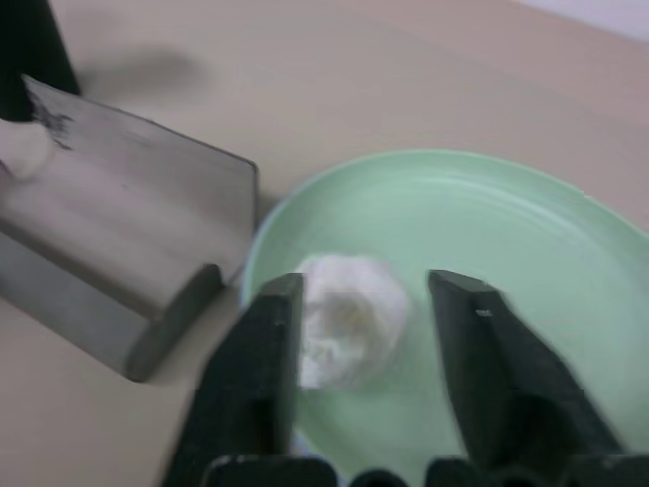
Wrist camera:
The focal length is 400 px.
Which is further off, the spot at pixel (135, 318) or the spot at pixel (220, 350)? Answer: spot at pixel (135, 318)
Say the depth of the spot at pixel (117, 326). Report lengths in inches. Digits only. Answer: 6.0
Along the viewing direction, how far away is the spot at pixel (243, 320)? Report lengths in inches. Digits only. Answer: 2.9
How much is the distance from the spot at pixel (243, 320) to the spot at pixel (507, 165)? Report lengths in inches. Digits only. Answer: 8.5
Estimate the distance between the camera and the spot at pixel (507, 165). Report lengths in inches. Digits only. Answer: 9.4
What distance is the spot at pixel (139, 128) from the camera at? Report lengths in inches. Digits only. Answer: 7.8
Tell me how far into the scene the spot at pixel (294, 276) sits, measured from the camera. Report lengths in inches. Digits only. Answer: 3.9
